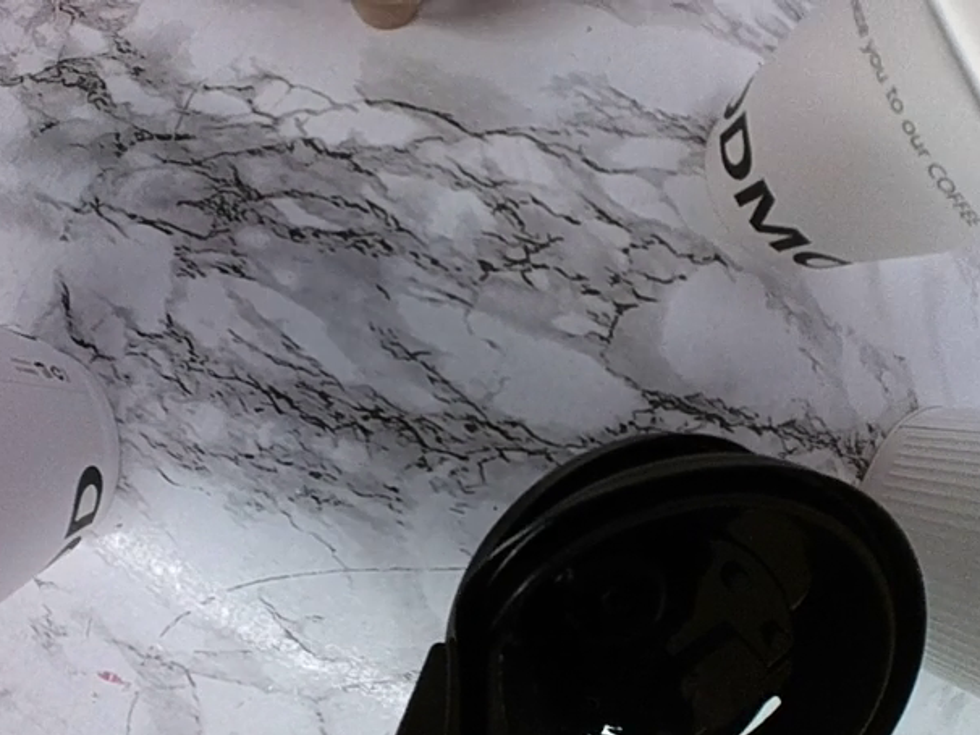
the white utensil cylinder at (930, 475) side relative to gripper (left/right) ... Right.
the cup at (853, 154) in-plane end effector correction ... Right by 86 millimetres; up by 91 millimetres.
the white utensil cylinder at (930, 475) distance from lens ... 143 millimetres.
